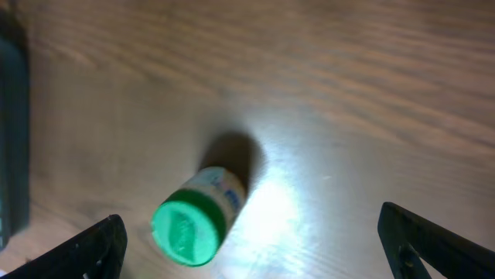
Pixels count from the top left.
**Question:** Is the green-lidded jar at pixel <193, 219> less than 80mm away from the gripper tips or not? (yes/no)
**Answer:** no

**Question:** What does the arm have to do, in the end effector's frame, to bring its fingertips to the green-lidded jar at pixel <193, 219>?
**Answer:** left by 43mm, down by 78mm and forward by 90mm

